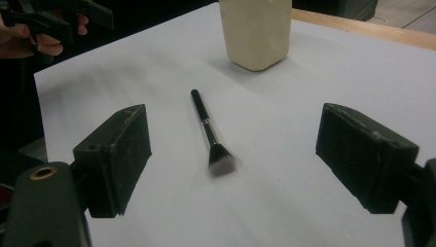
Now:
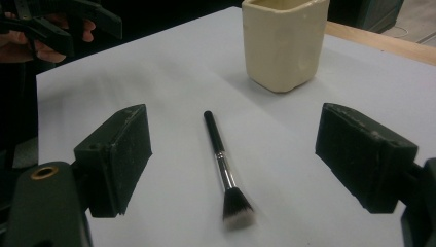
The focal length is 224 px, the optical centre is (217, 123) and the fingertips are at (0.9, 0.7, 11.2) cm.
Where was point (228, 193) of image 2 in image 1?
[212, 147]
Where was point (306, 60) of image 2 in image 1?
[278, 40]
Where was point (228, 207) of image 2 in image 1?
[212, 156]
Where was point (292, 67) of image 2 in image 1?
[265, 48]
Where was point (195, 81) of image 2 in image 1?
[182, 67]
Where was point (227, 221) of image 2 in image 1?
[212, 167]
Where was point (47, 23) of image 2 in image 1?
[49, 15]
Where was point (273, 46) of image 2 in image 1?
[246, 29]
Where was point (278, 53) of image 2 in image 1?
[251, 34]
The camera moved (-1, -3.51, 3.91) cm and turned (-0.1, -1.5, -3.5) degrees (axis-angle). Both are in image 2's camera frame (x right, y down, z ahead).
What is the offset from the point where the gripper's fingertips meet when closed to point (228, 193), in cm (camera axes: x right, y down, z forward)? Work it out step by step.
In image 1: (212, 147)
Lens distortion: small
With the camera's turn undone = (212, 147) rotated by (0.1, 1.5, 3.5) degrees = (216, 146)
Shift in y = 146 - 193 = -47 px
Pixels from centre = 146 - 123 = 23 px
Depth = (focal length * move down - pixels from centre * move ahead) / shift = (224 * (-3.51) - 23 * 3.91) / (-47) = (-786.24 - 89.93) / (-47) = -876.17 / (-47) = 18.6 cm
Right of the camera = (x - centre x) * depth / focal length = (228 - 217) * 18.6 / 224 = 0.9 cm
Down from the camera = (y - centre y) * depth / focal length = (193 - 123) * 18.6 / 224 = 5.8 cm
Offset = (right, down, depth) - fingertips = (0.9, 5.8, 18.6) - (0.9, 0.7, 11.2) = (0.0, 5.1, 7.4) cm
Would the fingertips close on that exact spot? no
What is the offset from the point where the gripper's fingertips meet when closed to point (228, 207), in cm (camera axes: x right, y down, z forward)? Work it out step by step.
In image 1: (212, 156)
Lens distortion: small
With the camera's turn undone = (212, 156) rotated by (0.1, 1.5, 3.5) degrees = (216, 155)
Shift in y = 155 - 207 = -52 px
Pixels from centre = 155 - 123 = 32 px
Depth = (focal length * move down - pixels from centre * move ahead) / shift = (224 * (-3.51) - 32 * 3.91) / (-52) = (-786.24 - 125.12) / (-52) = -911.36 / (-52) = 17.5 cm
Right of the camera = (x - centre x) * depth / focal length = (228 - 217) * 17.5 / 224 = 0.9 cm
Down from the camera = (y - centre y) * depth / focal length = (207 - 123) * 17.5 / 224 = 6.6 cm
Offset = (right, down, depth) - fingertips = (0.9, 6.6, 17.5) - (0.9, 0.7, 11.2) = (0.0, 5.9, 6.3) cm
Would the fingertips close on that exact spot? no
